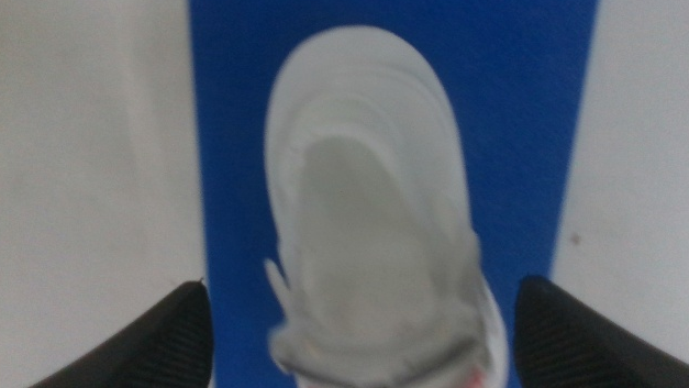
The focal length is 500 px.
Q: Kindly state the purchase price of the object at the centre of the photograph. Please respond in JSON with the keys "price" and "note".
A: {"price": null, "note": "The purchase price cannot be determined from the photograph."}
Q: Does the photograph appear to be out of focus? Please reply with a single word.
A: Yes
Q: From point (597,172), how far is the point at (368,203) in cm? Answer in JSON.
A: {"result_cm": 6.1}
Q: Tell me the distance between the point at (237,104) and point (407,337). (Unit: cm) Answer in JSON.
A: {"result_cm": 8.3}
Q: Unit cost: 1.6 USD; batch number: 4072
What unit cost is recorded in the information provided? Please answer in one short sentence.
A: The recorded unit cost is 1.6 USD.
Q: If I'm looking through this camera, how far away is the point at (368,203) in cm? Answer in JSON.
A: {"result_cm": 13.7}
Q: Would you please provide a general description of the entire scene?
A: A pale, glossy object with a rounded upper end lies in front of a blue rectangular area, with whitish surfaces on either side. Two dark gripper fingers enter from the lower left and lower right. The view is out of focus, so the exact identity of the pale object is unclear.
